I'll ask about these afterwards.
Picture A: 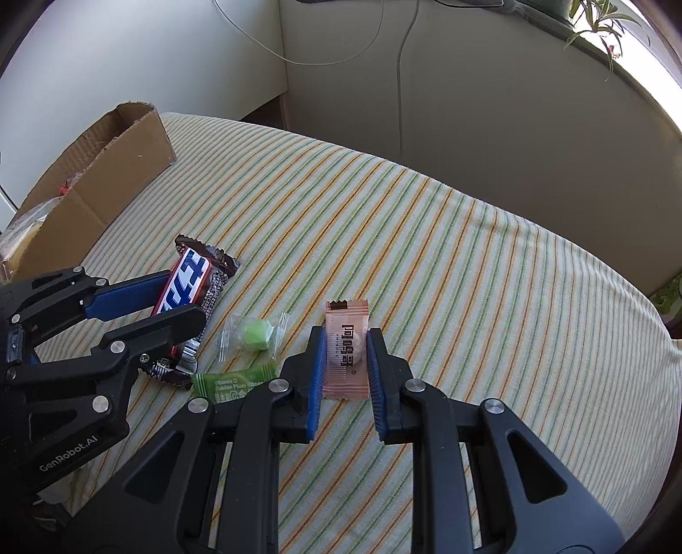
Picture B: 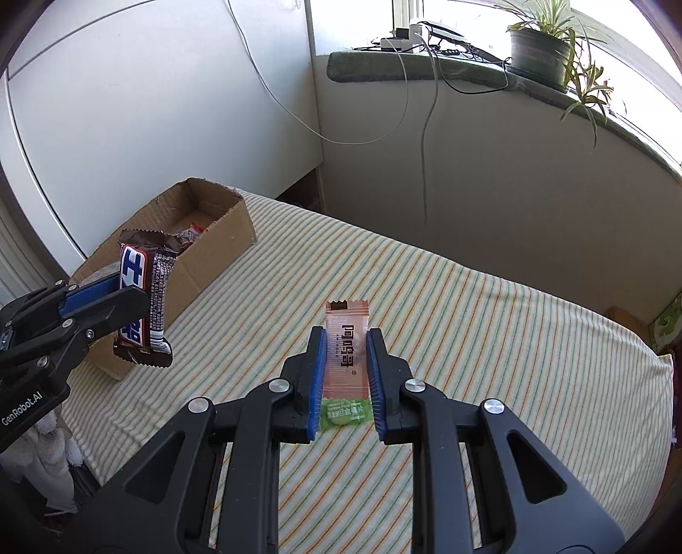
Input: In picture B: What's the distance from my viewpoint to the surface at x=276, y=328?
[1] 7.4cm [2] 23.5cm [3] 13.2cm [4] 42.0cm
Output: [2] 23.5cm
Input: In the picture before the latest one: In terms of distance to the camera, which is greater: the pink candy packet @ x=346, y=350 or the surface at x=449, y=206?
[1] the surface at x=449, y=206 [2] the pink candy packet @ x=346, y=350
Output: [1] the surface at x=449, y=206
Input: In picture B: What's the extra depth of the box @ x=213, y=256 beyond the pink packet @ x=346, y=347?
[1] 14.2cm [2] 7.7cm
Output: [1] 14.2cm
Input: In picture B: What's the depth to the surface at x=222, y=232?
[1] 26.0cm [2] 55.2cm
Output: [1] 26.0cm
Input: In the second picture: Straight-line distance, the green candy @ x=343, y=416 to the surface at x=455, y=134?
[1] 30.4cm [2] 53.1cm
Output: [2] 53.1cm
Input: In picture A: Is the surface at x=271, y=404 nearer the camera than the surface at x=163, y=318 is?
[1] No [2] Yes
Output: [2] Yes
